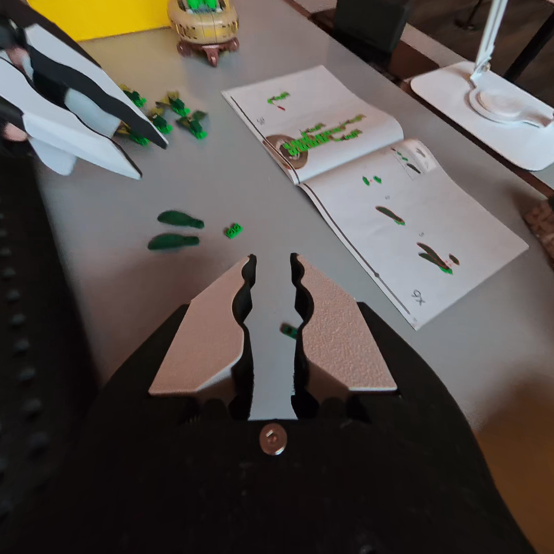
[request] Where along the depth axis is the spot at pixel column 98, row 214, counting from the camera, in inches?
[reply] 9.3 in, roughly.
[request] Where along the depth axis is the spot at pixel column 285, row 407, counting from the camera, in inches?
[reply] 6.9 in, roughly.
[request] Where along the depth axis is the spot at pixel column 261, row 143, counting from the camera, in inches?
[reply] 11.5 in, roughly.
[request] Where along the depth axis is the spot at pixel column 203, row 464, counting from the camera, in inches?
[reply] 1.8 in, roughly.
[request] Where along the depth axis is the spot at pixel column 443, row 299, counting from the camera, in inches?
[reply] 8.6 in, roughly.
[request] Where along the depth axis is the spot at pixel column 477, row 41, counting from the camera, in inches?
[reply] 79.8 in, roughly.
